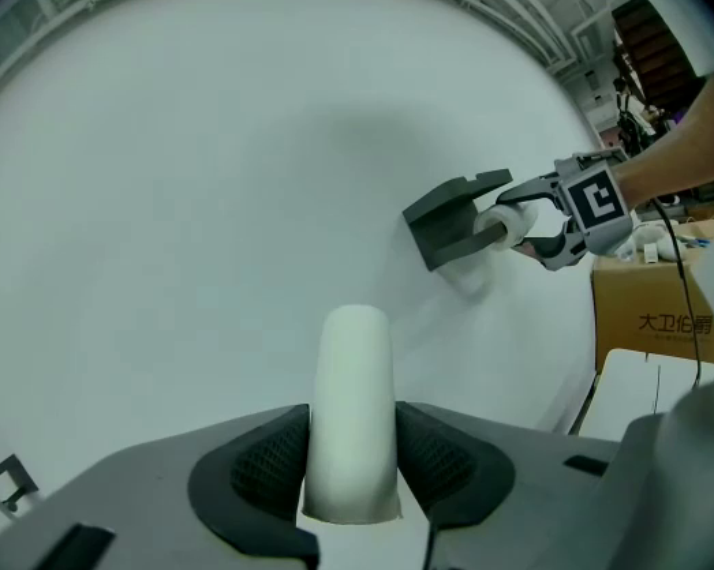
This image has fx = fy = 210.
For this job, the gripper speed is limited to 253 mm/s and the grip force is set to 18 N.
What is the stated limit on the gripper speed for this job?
253 mm/s
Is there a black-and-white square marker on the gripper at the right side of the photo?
Yes, there is.
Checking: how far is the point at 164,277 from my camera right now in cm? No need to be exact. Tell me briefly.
Along the camera's viewing axis, the point at 164,277 is 20 cm out.
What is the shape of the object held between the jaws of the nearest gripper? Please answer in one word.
Cylindrical
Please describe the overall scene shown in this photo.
The view looks past a pair of dark gripper jaws holding a pale cylindrical object toward a large, plain white surface. A second gripper, bearing a black-and-white square marker, reaches in from the right with a white roll beside a dark grey bracket-like fixture. A brown cardboard box and assorted items are visible in the background on the right.
